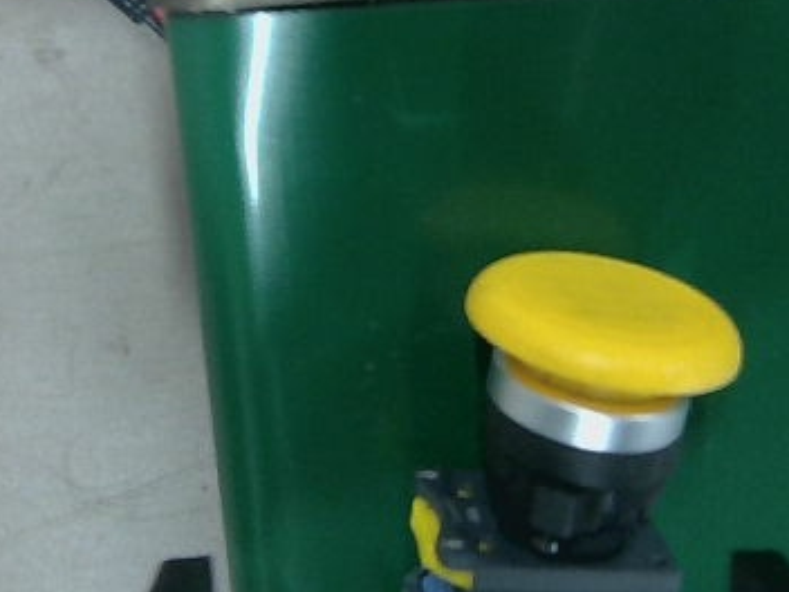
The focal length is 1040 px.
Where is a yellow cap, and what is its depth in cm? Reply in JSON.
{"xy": [599, 330], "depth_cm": 14.8}
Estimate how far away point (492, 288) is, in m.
0.16
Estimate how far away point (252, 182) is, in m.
0.15
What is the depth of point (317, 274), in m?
0.16
